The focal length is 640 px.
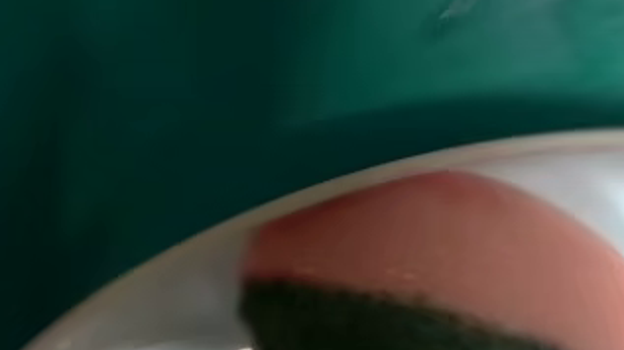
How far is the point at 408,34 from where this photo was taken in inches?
3.05

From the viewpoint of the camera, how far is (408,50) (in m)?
0.078

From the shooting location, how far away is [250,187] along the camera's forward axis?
0.277ft

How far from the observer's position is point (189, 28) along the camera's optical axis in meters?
0.078

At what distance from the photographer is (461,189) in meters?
0.082

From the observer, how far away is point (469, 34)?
0.077 meters

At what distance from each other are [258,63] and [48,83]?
2.5 cm

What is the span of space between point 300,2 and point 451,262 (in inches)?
1.47

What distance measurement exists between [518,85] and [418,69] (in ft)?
0.042

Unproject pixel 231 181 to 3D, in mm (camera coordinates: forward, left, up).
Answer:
(84, 10, -1)

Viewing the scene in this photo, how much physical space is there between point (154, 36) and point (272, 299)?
36 mm

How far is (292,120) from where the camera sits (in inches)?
3.21

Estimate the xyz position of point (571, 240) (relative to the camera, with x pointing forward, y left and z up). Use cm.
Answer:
(8.4, -3.6, -0.9)

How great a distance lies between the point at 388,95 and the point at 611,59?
1.10 inches

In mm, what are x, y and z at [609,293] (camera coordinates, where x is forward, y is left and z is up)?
(86, -43, -17)

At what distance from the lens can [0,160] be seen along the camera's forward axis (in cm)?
8.5

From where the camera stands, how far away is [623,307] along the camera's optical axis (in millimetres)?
87
